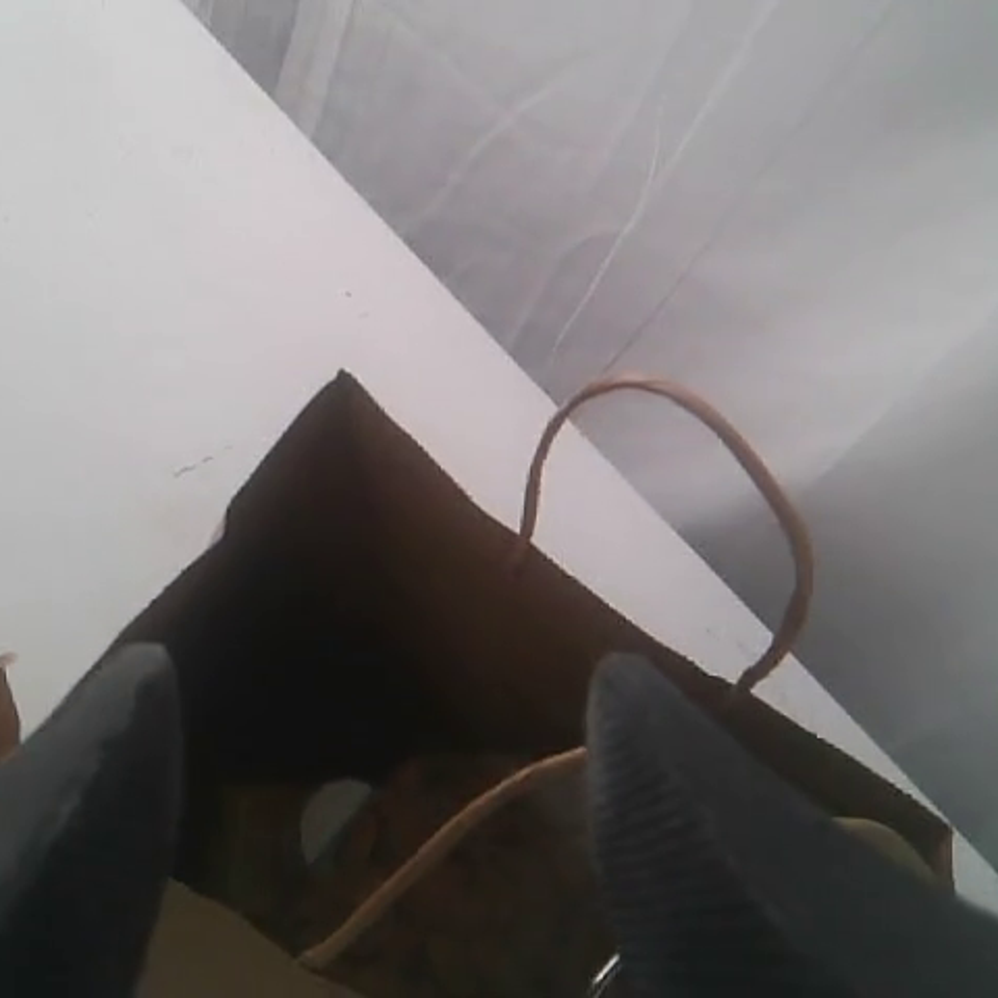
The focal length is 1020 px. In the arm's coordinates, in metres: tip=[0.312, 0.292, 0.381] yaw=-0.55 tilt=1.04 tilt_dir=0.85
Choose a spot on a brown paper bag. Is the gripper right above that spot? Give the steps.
Brown paper bag: pixel (354, 635)
Where the gripper would land: (206, 944)
Offset right in the picture ≈ 0.054 m
Offset up in the picture ≈ 0.120 m
Picture right, in the arm's axes = (cos(yaw), sin(yaw)) = (cos(-0.55), sin(-0.55)) = (0.853, -0.523)
Picture up, in the arm's axes = (-sin(yaw), cos(yaw)) = (0.523, 0.853)
Move = offset right × picture right + offset up × picture up = 0.054 × (0.853, -0.523) + 0.120 × (0.523, 0.853) = (0.109, 0.074) m
New position = tip + move = (0.312, 0.292) + (0.109, 0.074) = (0.421, 0.366) m
Distance to move = √(0.109² + 0.074²) = 0.132 m
Lined up (within 0.02 m)? 0.132 ≥ 0.02, so no
